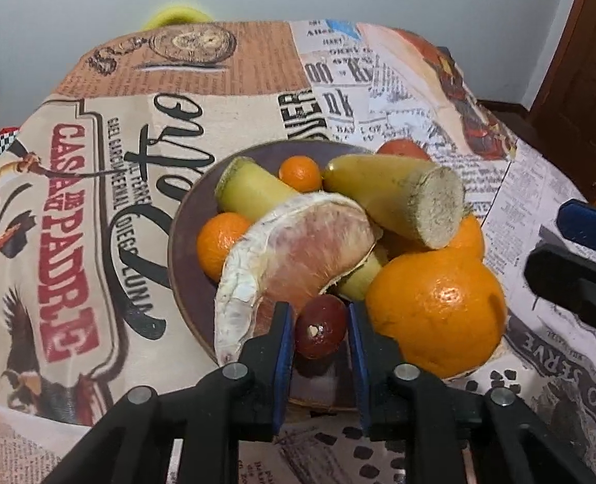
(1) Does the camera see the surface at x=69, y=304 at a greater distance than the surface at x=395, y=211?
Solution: Yep.
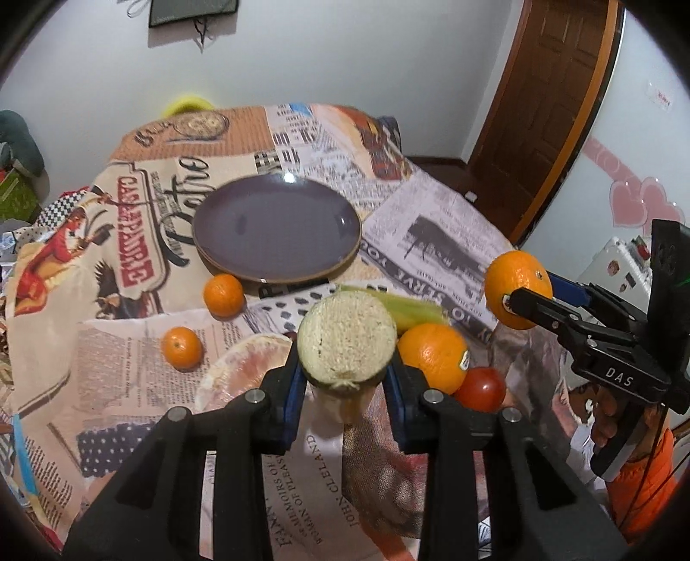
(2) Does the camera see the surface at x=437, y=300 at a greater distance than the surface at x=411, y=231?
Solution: Nope.
